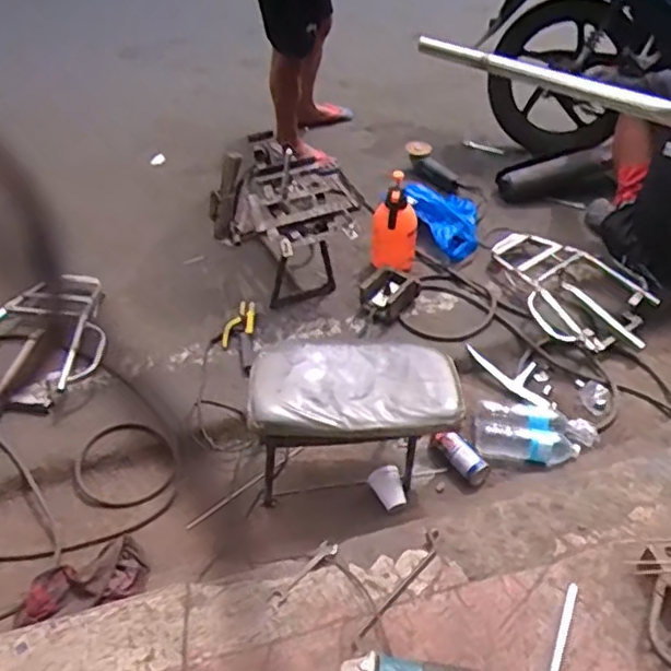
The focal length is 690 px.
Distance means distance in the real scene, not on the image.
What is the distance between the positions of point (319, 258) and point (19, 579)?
1.246 metres

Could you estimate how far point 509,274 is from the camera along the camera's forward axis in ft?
7.197

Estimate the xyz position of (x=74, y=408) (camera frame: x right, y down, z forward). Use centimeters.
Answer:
(-72.9, 20.3, 194.3)

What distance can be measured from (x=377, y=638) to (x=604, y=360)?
111.4 cm

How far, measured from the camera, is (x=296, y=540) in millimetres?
1687

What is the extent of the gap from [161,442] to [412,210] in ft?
3.364

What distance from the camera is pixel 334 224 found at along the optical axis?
6.636ft

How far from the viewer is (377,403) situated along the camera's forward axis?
156.4 cm

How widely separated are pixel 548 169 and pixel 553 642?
5.654ft

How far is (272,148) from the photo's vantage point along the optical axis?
234.1cm

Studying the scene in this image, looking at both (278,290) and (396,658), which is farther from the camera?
(278,290)

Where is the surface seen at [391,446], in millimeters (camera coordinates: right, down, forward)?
(144, 284, 1776)

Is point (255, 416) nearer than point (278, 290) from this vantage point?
Yes

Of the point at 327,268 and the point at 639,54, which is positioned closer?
the point at 327,268

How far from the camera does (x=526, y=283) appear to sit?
216.8 cm

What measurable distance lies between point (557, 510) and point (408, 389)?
42.2 centimetres

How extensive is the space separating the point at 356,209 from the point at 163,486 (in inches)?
37.04

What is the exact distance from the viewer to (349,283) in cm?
226.9

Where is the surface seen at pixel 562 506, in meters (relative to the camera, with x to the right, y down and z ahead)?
(0.502, 0.379, 1.538)

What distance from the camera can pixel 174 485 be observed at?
5.827 ft

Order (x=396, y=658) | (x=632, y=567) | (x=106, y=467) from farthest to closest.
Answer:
(x=106, y=467), (x=632, y=567), (x=396, y=658)

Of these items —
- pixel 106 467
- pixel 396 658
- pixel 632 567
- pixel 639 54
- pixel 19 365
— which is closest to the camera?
pixel 396 658

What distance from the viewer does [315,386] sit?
5.253ft
